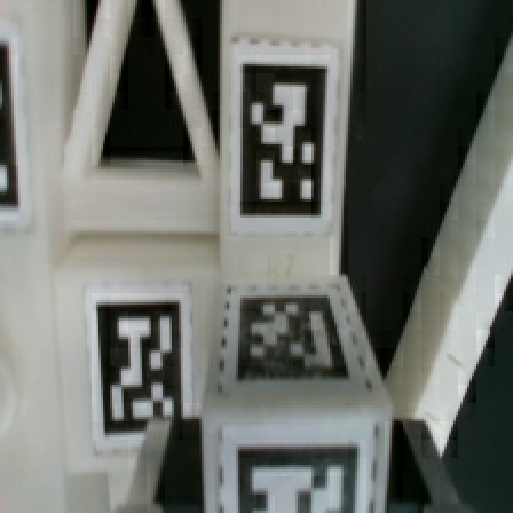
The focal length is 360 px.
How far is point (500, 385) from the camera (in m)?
0.213
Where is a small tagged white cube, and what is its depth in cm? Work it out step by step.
Pixel: (140, 337)
Edges: (92, 367), (191, 367)
Apparent size = 191 - 92 = 99 px
Real size ≈ 2.6 cm
Depth = focal length · real size / apparent size = 360 · 2.6 / 99 = 9.5 cm
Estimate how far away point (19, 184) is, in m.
0.088
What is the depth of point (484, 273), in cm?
16.9
